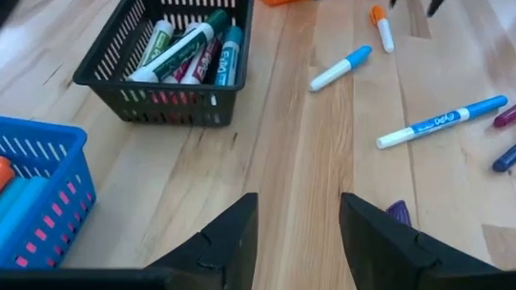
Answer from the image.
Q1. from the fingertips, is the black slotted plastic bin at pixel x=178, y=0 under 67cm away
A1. yes

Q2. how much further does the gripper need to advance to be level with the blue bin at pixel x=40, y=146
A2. Around 7.4cm forward.

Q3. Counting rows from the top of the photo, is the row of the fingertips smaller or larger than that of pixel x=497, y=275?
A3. The row number is smaller for the fingertips.

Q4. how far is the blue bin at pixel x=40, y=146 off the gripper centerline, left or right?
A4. Something like 14.8cm to the left.

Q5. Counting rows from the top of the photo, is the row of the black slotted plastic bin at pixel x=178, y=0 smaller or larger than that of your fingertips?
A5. The row number is smaller for the black slotted plastic bin at pixel x=178, y=0.

